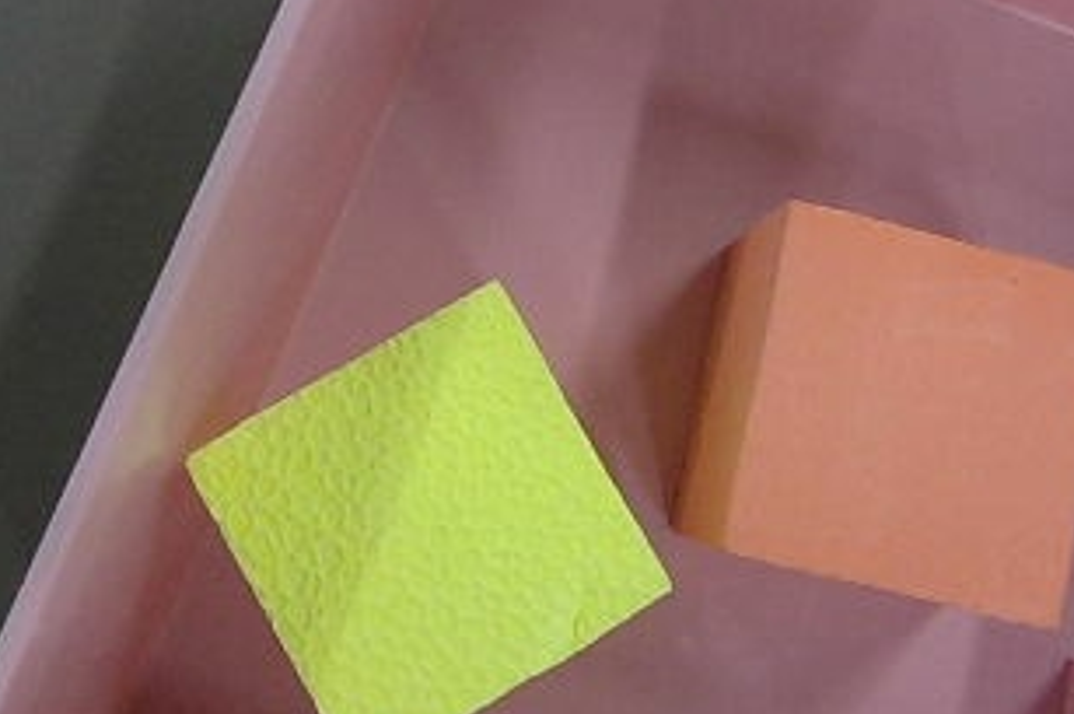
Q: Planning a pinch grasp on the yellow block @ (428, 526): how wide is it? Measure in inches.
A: I'd say 2.4 in.
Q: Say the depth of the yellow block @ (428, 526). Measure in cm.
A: Estimated at 27.4 cm.
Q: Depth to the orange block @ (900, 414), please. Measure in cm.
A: Somewhere near 28.5 cm.
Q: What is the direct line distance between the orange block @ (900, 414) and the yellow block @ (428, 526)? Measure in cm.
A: Roughly 8.4 cm.
